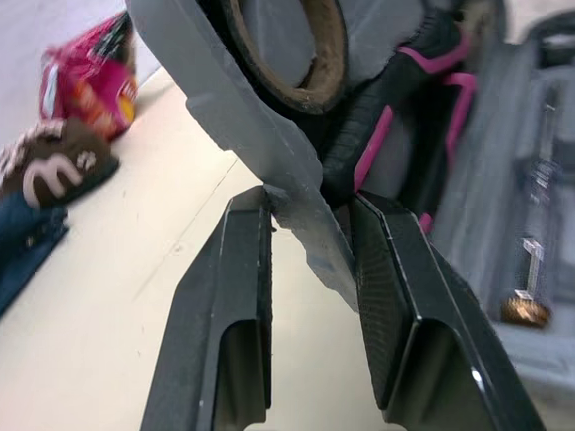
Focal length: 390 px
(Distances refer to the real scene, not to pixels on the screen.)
Operator: Tell me the distance between point (302,88) and point (373,103).
Robot: roughly 0.020 m
Operator: From point (280,76), how far is point (365,129)?
Robot: roughly 0.024 m
Operator: Compute the depth of point (492,305) in camera coordinates.
Robot: roughly 0.123 m
